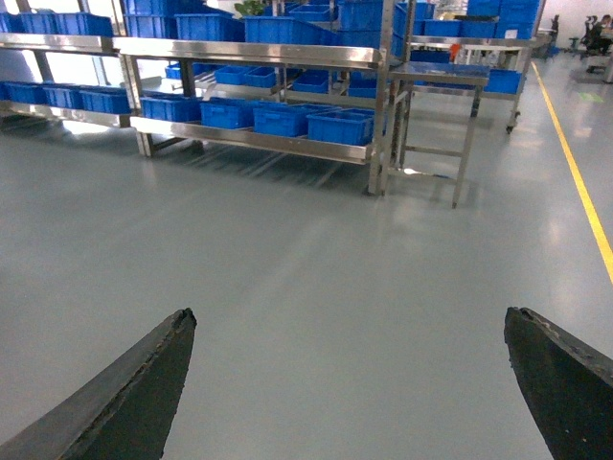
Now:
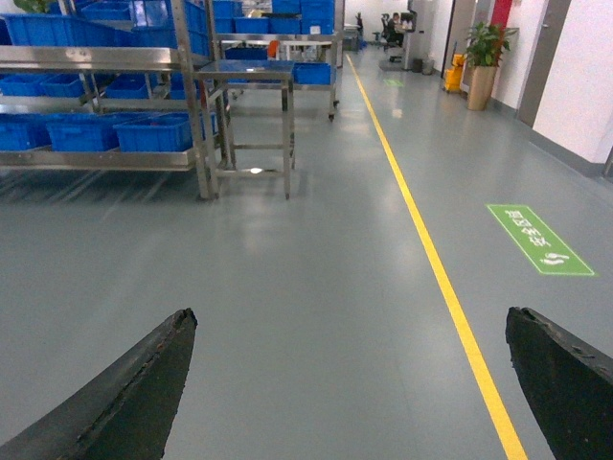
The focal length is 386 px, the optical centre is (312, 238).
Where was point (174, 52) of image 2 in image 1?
[376, 52]
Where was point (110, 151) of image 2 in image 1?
[299, 138]
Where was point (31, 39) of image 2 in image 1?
[260, 37]
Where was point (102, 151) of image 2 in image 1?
[292, 137]
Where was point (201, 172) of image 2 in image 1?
[374, 168]
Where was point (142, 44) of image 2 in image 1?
[343, 43]
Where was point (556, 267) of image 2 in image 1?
out of view
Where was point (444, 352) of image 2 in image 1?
out of view
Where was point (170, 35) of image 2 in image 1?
[373, 36]
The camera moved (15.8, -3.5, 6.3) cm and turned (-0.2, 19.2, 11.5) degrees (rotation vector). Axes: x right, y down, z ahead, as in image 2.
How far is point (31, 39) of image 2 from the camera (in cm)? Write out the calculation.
Same point in image 1: (260, 37)
Lens distortion: small
Corrected for the turn = (260, 37) rotated by (0.2, -19.2, -11.5) degrees = (70, 39)
Shift in x = 70 − 31 = 39 px
Pixels from centre = 70 − 312 = -242 px
Depth = (focal length × move right − pixels from centre × move ahead) ÷ shift = (386 × 15.8 − (-242) × 6.3) ÷ 39 = (6098.8 − (-1524.6)) ÷ 39 = 7623.4 ÷ 39 = 195.5 cm
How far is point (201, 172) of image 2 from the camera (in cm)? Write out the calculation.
Same point in image 1: (374, 168)
Lens distortion: small
Corrected for the turn = (374, 168) rotated by (0.2, -19.2, -11.5) degrees = (229, 168)
Shift in x = 229 − 201 = 28 px
Pixels from centre = 229 − 312 = -83 px
Depth = (focal length × move right − pixels from centre × move ahead) ÷ shift = (386 × 15.8 − (-83) × 6.3) ÷ 28 = (6098.8 − (-522.9)) ÷ 28 = 6621.7 ÷ 28 = 236.5 cm
